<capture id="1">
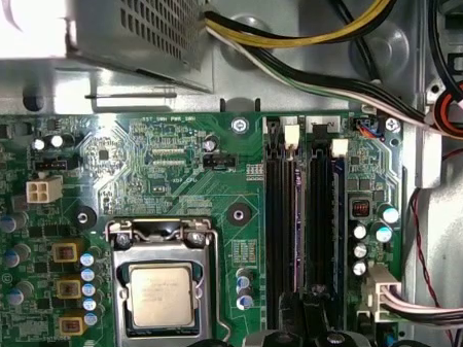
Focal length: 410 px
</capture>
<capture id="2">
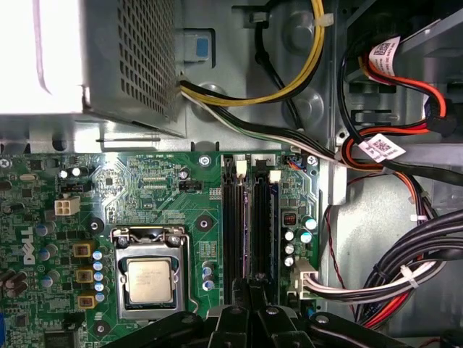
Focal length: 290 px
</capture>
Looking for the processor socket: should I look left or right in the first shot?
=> Left
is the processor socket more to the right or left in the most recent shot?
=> Left
